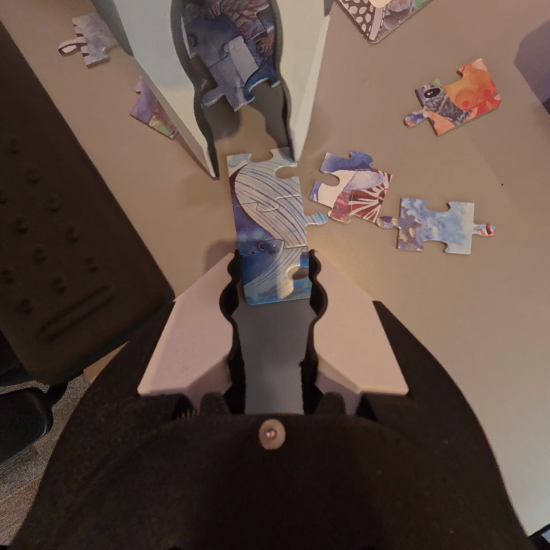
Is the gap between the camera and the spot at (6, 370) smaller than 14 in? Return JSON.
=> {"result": true}
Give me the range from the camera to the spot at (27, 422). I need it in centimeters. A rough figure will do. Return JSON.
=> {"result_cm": 29}
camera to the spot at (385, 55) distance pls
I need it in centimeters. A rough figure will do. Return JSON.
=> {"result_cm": 16}
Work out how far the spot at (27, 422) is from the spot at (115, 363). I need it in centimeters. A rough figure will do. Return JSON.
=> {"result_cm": 38}
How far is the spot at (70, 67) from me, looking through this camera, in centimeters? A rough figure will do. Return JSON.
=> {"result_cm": 16}
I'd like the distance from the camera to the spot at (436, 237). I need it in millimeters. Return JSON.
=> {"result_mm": 152}
